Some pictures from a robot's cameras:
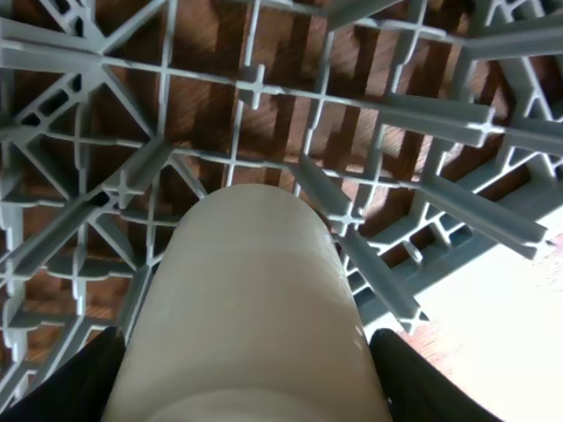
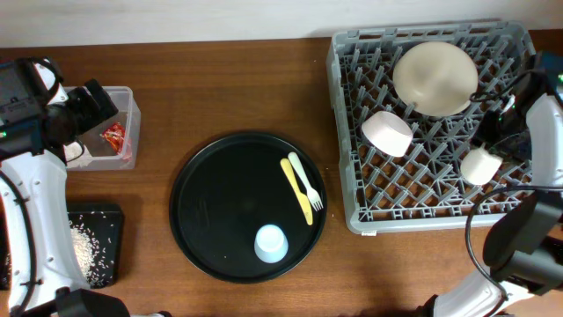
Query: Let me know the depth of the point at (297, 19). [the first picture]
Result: 19.1cm.
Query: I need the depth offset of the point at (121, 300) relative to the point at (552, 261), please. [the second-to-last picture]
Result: -4.4cm.
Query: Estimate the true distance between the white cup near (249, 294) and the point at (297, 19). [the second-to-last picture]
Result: 15.9cm.
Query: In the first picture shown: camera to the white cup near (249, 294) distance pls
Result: 8.2cm.
